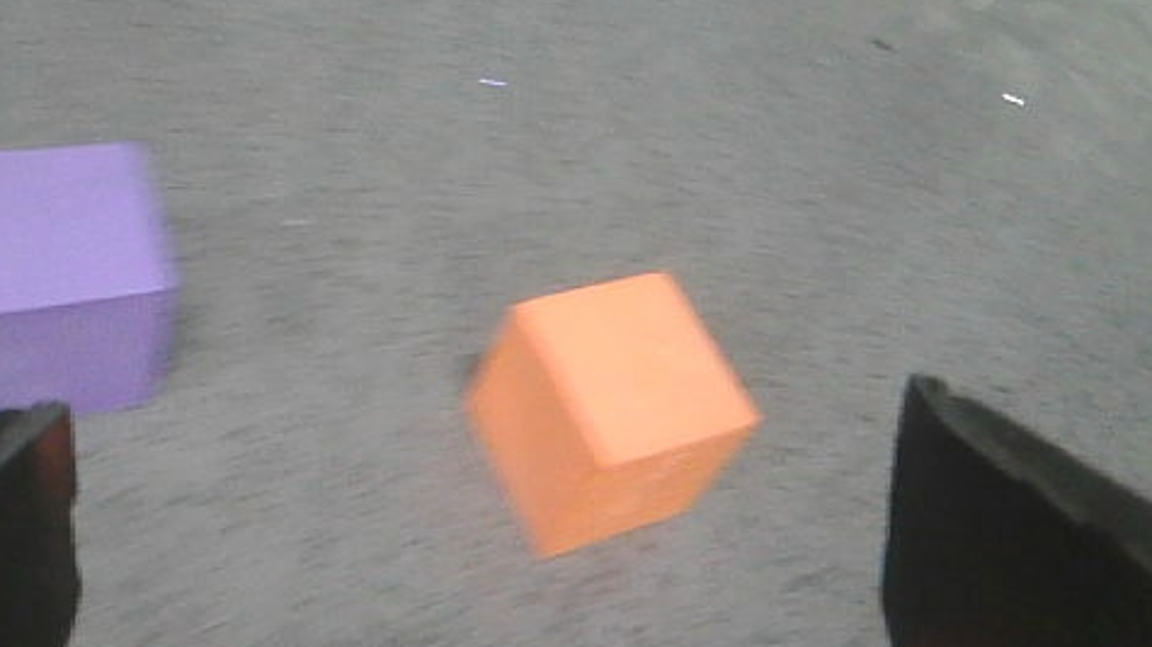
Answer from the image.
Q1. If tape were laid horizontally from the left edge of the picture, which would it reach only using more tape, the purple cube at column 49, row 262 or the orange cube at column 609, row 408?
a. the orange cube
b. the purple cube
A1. a.

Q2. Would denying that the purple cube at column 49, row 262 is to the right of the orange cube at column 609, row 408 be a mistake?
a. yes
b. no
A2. b.

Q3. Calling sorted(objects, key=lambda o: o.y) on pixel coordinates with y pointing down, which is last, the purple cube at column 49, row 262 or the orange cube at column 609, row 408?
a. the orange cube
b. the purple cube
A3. a.

